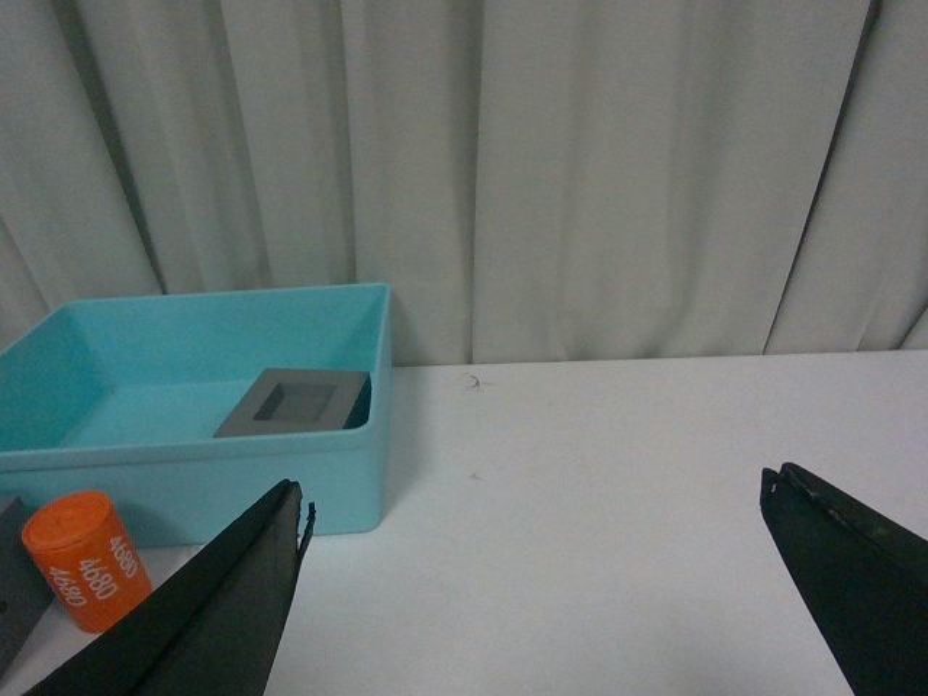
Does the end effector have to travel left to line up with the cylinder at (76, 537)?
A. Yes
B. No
A.
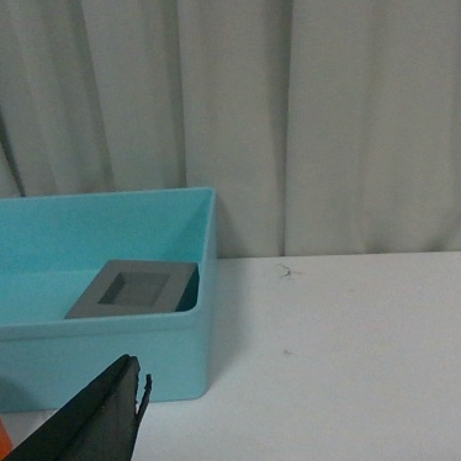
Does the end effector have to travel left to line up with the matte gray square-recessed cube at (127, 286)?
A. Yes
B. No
A.
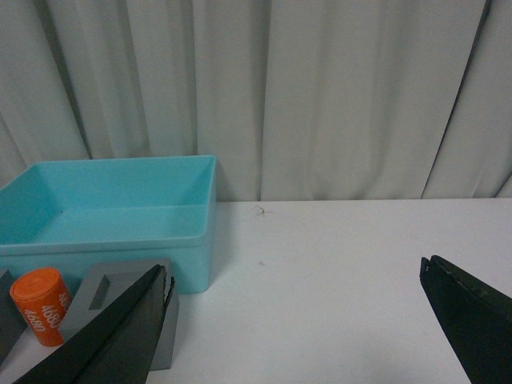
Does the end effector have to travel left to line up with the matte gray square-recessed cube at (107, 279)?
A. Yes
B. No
A.
